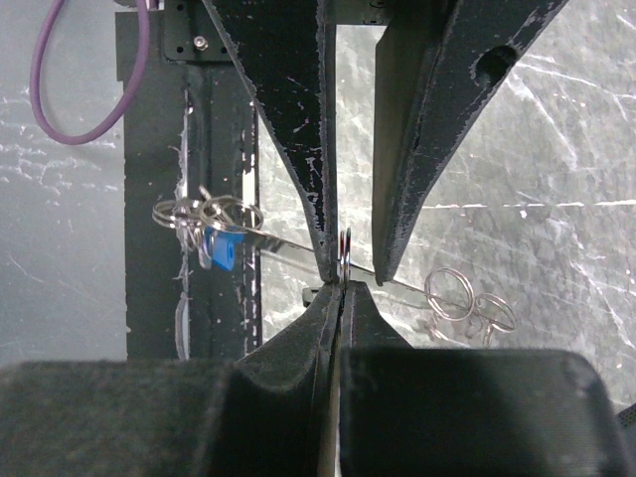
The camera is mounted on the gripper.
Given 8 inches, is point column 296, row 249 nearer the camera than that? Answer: no
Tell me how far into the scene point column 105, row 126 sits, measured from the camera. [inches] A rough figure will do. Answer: 14 inches
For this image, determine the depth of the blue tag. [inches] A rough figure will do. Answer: 16 inches
